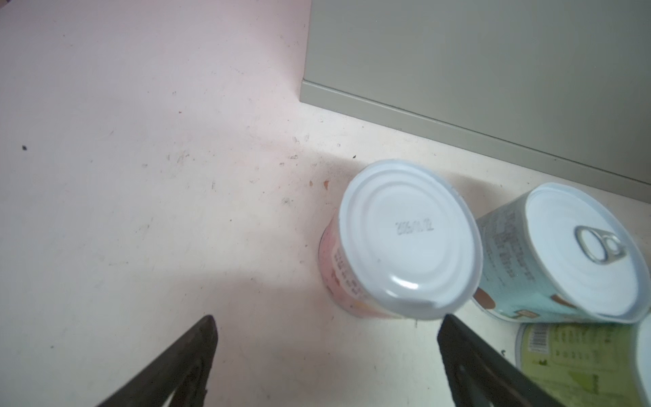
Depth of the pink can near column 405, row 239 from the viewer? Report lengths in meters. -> about 0.113 m
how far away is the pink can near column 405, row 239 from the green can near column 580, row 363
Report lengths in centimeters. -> about 12.0 cm
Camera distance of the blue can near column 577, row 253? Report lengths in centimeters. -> about 12.8 cm
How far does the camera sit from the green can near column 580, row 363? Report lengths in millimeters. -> about 125 mm
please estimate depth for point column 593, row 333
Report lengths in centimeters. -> about 12.5 cm
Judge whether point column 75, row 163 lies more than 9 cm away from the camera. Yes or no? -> yes
